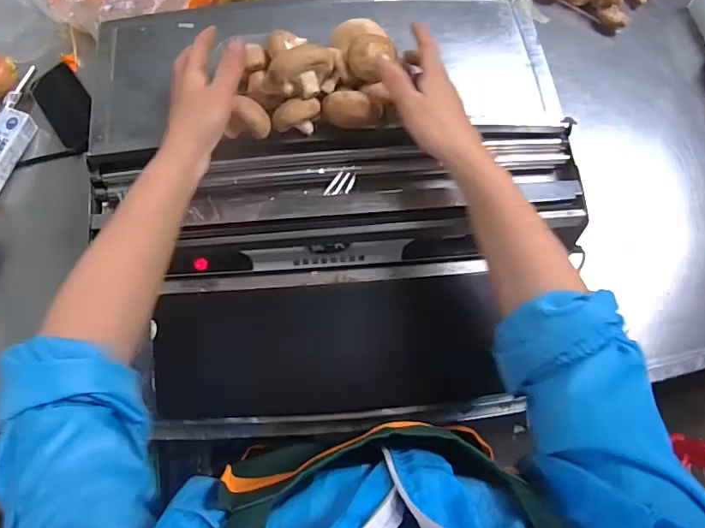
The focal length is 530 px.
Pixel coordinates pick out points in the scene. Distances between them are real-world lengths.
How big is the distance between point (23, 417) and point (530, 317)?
0.363 meters

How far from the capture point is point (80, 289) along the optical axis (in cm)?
33.2

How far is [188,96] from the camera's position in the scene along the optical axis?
0.388 meters

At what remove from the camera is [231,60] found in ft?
1.259

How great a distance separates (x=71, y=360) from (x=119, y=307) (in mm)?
53

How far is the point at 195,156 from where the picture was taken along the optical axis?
387mm

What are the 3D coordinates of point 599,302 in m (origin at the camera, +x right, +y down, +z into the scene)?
(0.190, 0.030, 0.371)

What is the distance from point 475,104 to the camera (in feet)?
1.608

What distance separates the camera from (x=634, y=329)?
1.976 feet

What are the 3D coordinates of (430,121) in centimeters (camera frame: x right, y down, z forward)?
(6.4, -11.1, 40.3)

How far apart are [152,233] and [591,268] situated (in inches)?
20.49

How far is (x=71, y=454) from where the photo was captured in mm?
261

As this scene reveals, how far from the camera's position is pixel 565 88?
2.401 ft

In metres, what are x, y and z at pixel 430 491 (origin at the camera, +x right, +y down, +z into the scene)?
(0.048, 0.127, 0.276)

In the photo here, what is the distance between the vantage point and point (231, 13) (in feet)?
1.675
